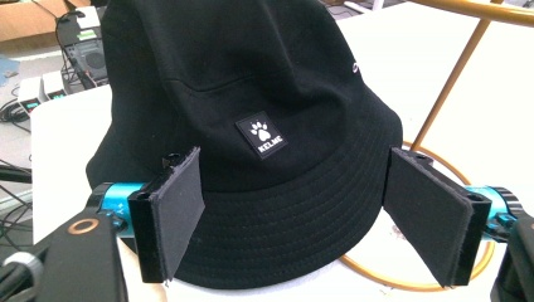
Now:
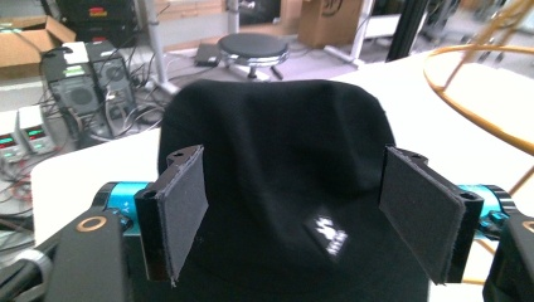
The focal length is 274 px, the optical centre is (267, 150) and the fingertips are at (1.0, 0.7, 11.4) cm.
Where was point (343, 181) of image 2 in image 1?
[280, 87]
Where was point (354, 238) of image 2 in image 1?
[295, 145]
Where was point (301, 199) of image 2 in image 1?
[241, 106]
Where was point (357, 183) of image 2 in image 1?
[296, 89]
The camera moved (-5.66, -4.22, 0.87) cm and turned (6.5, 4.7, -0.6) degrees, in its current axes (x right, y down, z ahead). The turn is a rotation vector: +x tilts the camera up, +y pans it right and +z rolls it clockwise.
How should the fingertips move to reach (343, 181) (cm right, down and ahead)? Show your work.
Match in image 1: (280, 87)
Lens distortion: small
With the camera's turn undone = (280, 87) rotated by (-6.5, -4.7, 0.6) degrees = (258, 119)
Disparity in x = 258 - 343 = -85 px
Pixels from centre = 258 - 267 = -9 px
Depth = (focal length · move right - pixels from centre · move ahead) / disparity = (274 · (-5.66) - (-9) · 0.87) / (-85) = (-1550.84 - (-7.83)) / (-85) = -1543.01 / (-85) = 18.2 cm
Right of the camera = (x - centre x) · depth / focal length = (343 - 267) · 18.2 / 274 = 5.0 cm
Down from the camera = (y - centre y) · depth / focal length = (181 - 150) · 18.2 / 274 = 2.1 cm
Offset = (right, down, depth) - fingertips = (5.0, 2.1, 18.2) - (1.0, 0.7, 11.4) = (4.0, 1.4, 6.8) cm
Would the fingertips close on that exact spot? no
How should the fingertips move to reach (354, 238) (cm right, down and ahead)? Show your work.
Match in image 1: (295, 145)
Lens distortion: small
With the camera's turn undone = (295, 145) rotated by (-6.5, -4.7, 0.6) degrees = (272, 176)
Disparity in x = 272 - 354 = -82 px
Pixels from centre = 272 - 267 = 5 px
Depth = (focal length · move right - pixels from centre · move ahead) / disparity = (274 · (-5.66) - 5 · 0.87) / (-82) = (-1550.84 - 4.35) / (-82) = -1555.19 / (-82) = 19.0 cm
Right of the camera = (x - centre x) · depth / focal length = (354 - 267) · 19.0 / 274 = 6.0 cm
Down from the camera = (y - centre y) · depth / focal length = (238 - 150) · 19.0 / 274 = 6.1 cm
Offset = (right, down, depth) - fingertips = (6.0, 6.1, 19.0) - (1.0, 0.7, 11.4) = (5.0, 5.4, 7.6) cm
Would the fingertips close on that exact spot? no
